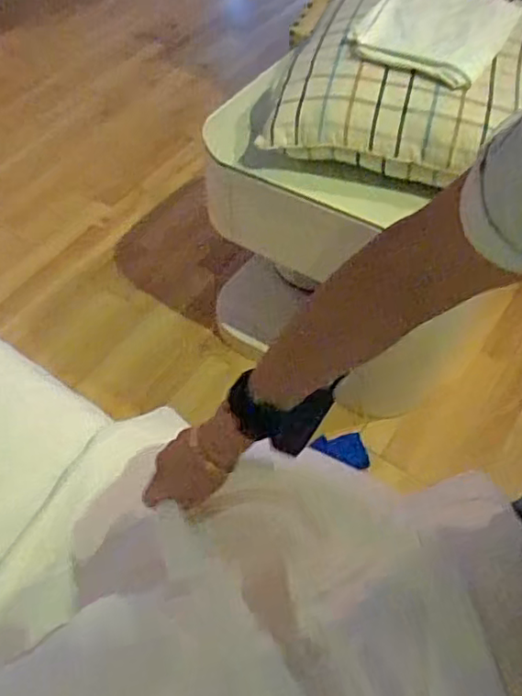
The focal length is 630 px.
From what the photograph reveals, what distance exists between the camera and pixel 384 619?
55.7 cm

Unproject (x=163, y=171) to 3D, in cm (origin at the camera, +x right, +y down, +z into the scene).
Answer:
(-27.7, -50.2, 180.3)

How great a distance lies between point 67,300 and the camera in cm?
151.7

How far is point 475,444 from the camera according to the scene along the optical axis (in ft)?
4.403

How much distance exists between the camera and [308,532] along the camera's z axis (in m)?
0.586

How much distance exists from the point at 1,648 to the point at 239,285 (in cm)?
96.5

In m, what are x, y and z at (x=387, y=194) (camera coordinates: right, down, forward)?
(0.202, -0.244, 1.007)

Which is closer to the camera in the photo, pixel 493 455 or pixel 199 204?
pixel 493 455

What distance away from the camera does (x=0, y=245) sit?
1.775 meters

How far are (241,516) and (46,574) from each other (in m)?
0.266

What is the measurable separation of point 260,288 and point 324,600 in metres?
0.999

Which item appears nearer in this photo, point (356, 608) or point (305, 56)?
point (356, 608)

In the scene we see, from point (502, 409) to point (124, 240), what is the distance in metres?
1.025

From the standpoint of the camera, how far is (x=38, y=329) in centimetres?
144.6

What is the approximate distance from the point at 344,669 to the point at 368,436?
88.4 centimetres

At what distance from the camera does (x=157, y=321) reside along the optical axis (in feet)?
5.057

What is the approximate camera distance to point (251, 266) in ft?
4.791

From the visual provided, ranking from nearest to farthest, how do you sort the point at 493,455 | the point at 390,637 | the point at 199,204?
1. the point at 390,637
2. the point at 493,455
3. the point at 199,204

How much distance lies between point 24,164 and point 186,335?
2.399ft

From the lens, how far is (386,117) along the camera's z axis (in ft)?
3.105

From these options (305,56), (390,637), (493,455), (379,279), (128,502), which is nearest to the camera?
(379,279)

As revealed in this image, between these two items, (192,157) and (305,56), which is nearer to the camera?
(305,56)

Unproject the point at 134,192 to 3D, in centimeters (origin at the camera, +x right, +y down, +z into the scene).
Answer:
(-35.9, -44.2, 179.2)
